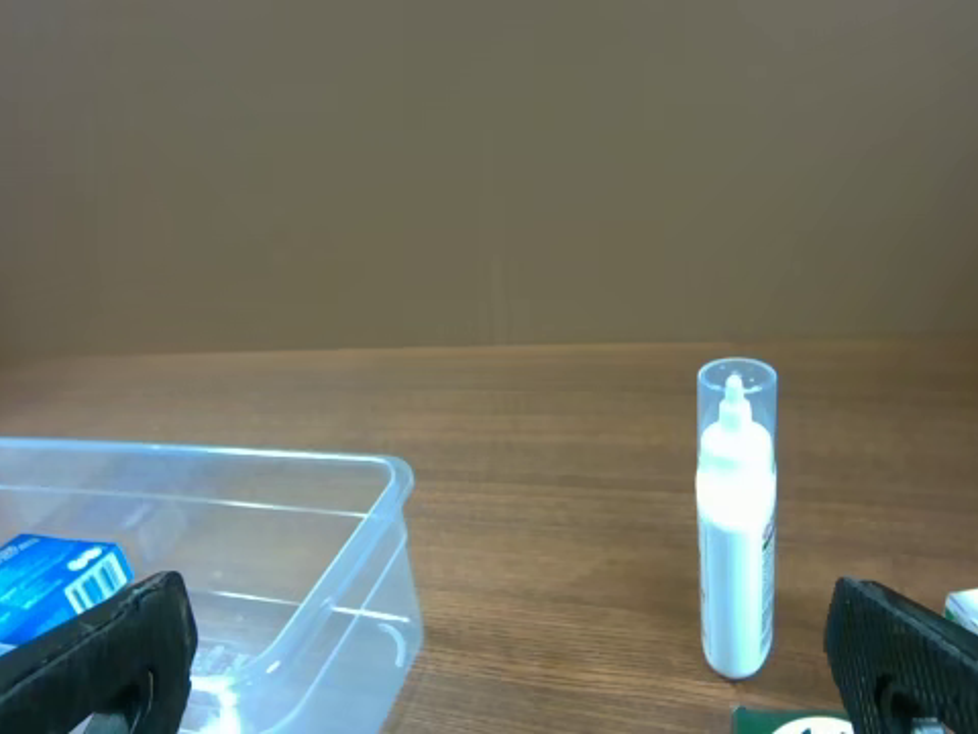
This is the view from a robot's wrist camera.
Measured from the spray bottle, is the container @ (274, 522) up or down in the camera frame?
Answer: down
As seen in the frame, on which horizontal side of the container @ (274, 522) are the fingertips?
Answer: right
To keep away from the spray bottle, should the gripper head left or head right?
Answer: left
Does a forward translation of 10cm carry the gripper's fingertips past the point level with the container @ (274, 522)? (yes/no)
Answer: no
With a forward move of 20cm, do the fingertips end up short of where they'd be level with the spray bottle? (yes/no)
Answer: no
